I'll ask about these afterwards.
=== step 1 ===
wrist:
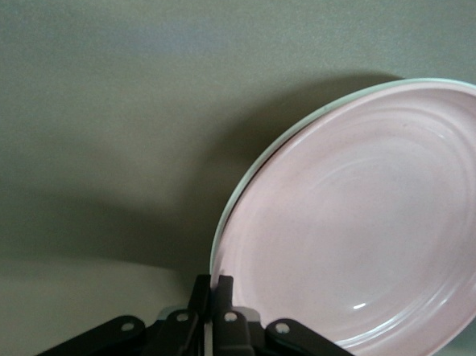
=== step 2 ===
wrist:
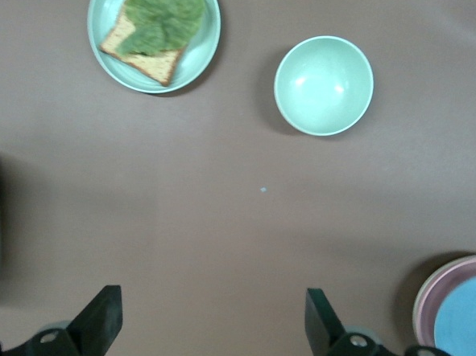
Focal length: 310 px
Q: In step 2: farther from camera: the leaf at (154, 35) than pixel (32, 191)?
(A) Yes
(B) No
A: (B) No
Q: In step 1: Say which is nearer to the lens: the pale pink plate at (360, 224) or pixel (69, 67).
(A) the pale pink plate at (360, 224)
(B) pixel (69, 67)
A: (B) pixel (69, 67)
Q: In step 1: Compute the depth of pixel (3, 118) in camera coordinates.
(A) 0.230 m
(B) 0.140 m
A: (B) 0.140 m
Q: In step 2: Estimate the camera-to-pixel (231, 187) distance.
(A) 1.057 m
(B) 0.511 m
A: (B) 0.511 m
